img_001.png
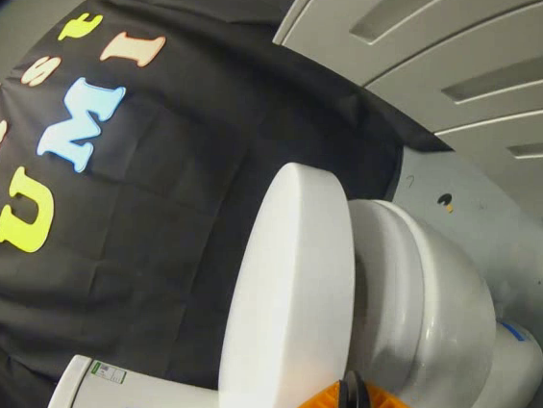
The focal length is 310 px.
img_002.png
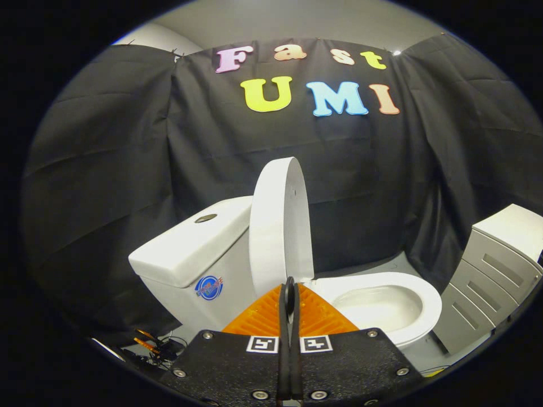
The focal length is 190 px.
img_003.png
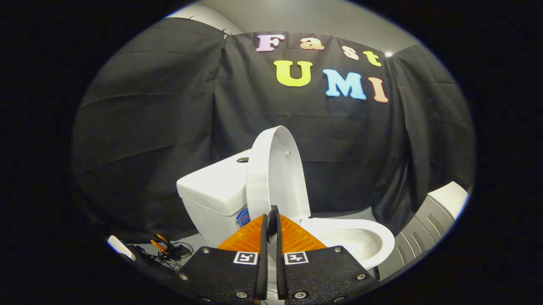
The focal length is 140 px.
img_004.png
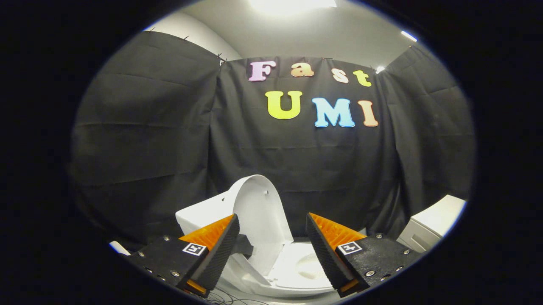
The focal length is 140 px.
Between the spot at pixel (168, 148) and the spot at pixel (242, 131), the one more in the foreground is the spot at pixel (168, 148).
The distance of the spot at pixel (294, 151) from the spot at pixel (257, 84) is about 85 cm.
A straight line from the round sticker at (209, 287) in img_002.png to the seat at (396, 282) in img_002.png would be 47 cm long.
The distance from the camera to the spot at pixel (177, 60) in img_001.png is 107 cm.
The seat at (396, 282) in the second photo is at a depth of 38 cm.
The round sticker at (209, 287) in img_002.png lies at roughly 23 cm from the camera.
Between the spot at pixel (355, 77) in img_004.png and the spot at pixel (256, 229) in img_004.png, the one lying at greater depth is the spot at pixel (355, 77) in img_004.png.
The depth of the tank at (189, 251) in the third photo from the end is 22 cm.
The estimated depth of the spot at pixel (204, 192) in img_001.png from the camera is 104 cm.
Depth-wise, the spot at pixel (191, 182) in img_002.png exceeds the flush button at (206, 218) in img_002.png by 61 cm.
